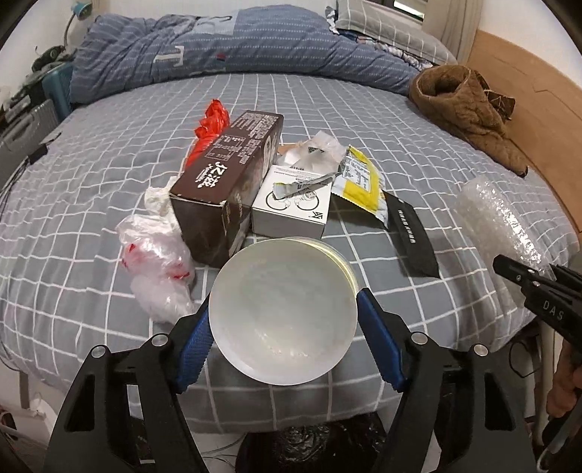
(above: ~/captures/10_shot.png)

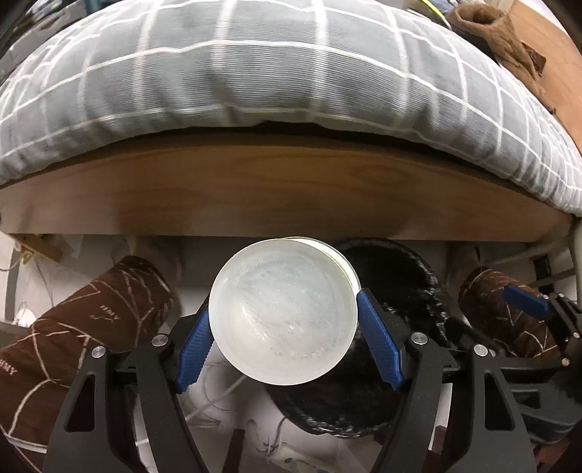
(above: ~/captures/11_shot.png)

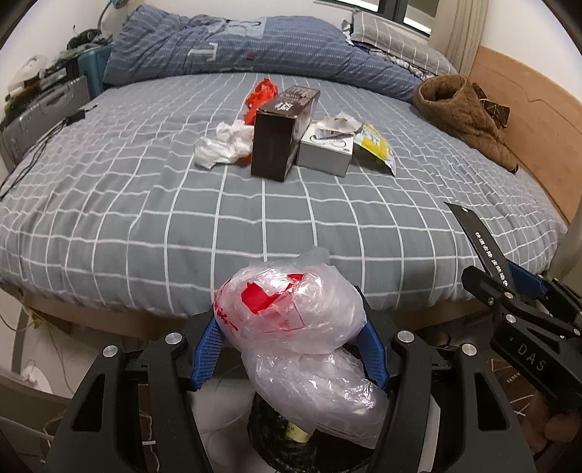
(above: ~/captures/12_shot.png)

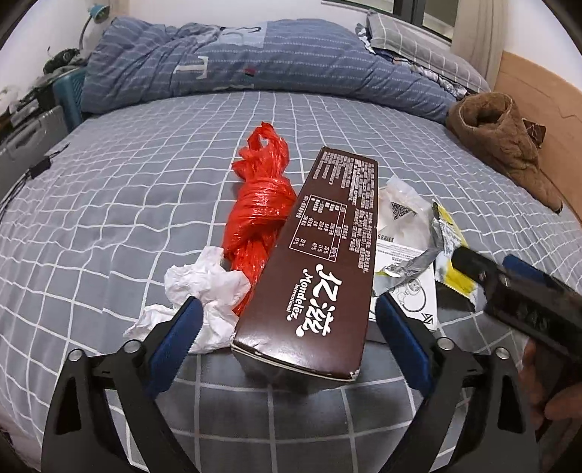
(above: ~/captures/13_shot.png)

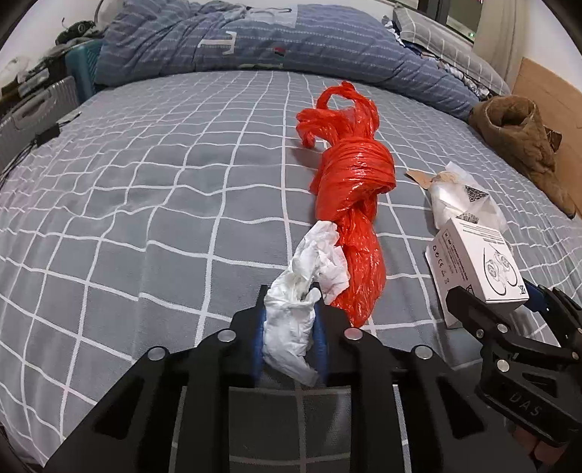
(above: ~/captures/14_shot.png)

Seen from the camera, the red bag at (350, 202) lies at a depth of 132 millimeters.
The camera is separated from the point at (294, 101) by 385 millimeters.
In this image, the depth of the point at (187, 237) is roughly 141 millimeters.
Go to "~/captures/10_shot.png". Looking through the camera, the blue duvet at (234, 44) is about 580 millimeters away.
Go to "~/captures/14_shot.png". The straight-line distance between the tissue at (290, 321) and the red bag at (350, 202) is 77 millimeters.
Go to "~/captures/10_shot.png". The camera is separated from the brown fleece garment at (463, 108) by 466 millimeters.
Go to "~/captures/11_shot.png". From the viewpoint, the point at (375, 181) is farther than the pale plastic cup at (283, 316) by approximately 95 millimeters.
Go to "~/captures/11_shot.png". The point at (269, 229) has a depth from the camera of 278 millimeters.
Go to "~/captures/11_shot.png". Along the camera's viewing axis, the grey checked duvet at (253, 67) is 85 millimeters out.
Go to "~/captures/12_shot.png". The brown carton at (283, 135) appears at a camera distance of 231 millimeters.
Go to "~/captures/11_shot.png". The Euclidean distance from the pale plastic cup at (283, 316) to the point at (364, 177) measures 142 millimeters.
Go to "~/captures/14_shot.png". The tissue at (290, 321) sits 94 millimeters from the camera.
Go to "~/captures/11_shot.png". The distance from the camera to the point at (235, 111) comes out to 102 millimeters.
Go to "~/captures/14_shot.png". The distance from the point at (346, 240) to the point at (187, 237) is 100 millimeters.
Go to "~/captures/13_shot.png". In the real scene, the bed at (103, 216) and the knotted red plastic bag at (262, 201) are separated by 213 millimeters, point to point.
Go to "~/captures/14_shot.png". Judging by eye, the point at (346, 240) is 131 millimeters from the camera.
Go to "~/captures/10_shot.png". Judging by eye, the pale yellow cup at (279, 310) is 96 millimeters from the camera.
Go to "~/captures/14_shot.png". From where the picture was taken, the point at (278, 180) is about 193 millimeters away.
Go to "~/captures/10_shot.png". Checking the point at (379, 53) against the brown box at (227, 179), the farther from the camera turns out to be the point at (379, 53).
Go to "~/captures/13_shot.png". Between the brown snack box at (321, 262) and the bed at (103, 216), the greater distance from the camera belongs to the bed.
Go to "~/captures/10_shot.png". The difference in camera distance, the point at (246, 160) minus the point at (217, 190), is 22 millimeters.
